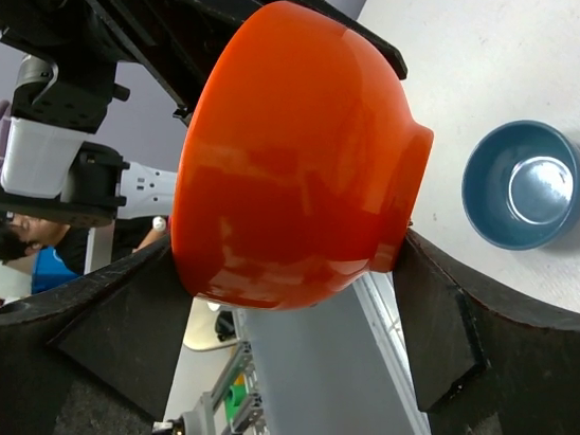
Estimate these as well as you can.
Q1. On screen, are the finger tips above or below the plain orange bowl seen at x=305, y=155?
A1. Below.

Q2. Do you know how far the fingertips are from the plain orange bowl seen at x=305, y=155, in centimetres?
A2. 5.0 centimetres.

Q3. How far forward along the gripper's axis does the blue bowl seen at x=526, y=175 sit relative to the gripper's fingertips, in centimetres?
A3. 18.1 centimetres.

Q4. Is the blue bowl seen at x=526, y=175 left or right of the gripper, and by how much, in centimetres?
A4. 21.5 centimetres to the right.

